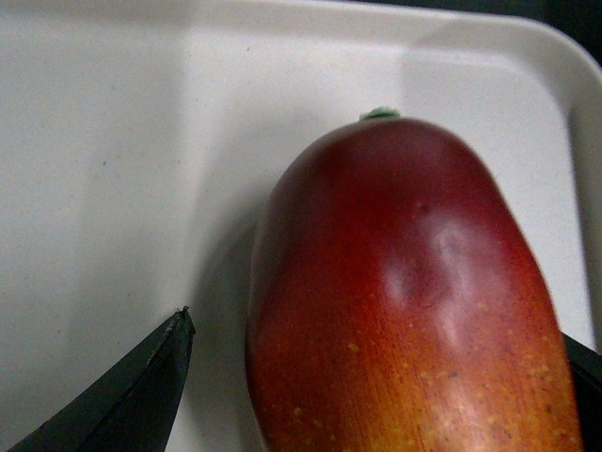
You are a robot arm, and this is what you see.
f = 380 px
Prompt: I want to touch the mango located at (414, 310). How should I move, in my own frame?
Response: 0.8 cm to the right, 2.8 cm up and 2.8 cm back

